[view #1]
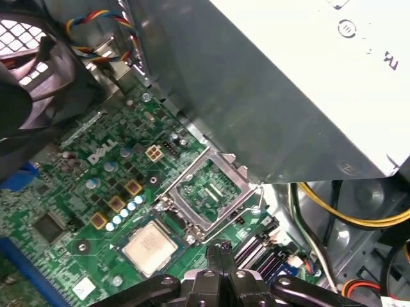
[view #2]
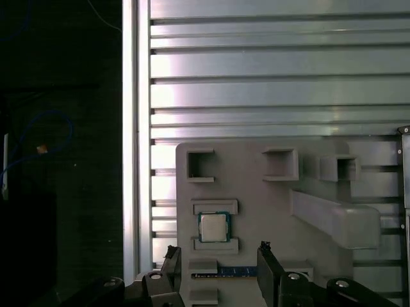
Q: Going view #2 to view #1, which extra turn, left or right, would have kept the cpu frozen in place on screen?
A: left
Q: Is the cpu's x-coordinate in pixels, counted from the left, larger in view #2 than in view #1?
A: yes
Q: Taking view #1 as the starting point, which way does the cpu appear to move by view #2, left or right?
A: right
